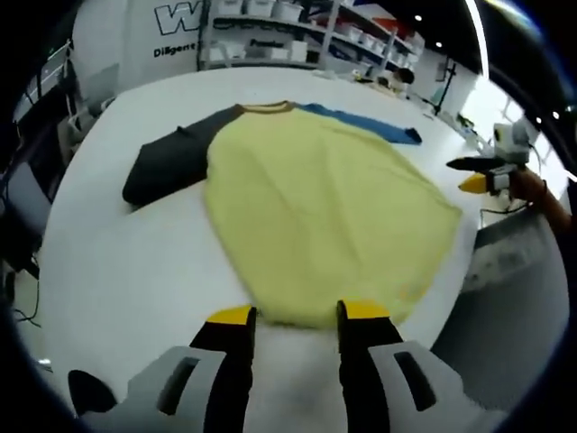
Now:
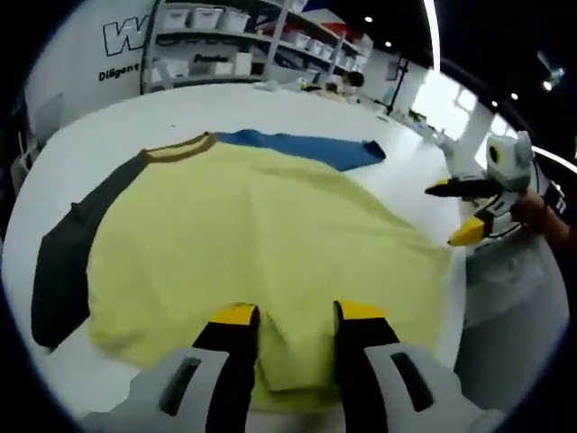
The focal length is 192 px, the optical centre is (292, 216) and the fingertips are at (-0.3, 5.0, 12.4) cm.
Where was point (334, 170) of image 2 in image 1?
[382, 139]
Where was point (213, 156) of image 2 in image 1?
[293, 116]
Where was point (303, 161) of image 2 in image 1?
[358, 129]
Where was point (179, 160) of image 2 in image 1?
[268, 114]
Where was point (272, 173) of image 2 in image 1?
[338, 132]
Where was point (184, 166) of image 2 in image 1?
[272, 118]
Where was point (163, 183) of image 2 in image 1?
[258, 126]
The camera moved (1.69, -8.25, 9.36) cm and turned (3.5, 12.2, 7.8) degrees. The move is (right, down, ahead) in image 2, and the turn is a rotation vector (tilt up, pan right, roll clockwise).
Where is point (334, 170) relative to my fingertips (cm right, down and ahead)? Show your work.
Same point in image 1: (382, 139)
Lens distortion: too large to triangulate
Depth ~ 27.4 cm
Right of the camera ~ 6.3 cm
Down from the camera ~ -6.8 cm
From the fingertips = (right, down, depth) - fingertips = (6.3, -6.8, 27.4) - (-0.3, 5.0, 12.4) = (6.6, -11.8, 15.0) cm
Between the fingers? no
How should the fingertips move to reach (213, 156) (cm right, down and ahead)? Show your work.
Same point in image 1: (293, 116)
Lens distortion: too large to triangulate
Depth ~ 24.6 cm
Right of the camera ~ -11.2 cm
Down from the camera ~ -8.4 cm
From the fingertips = (right, down, depth) - fingertips = (-11.2, -8.4, 24.6) - (-0.3, 5.0, 12.4) = (-10.9, -13.4, 12.2) cm
Between the fingers? no
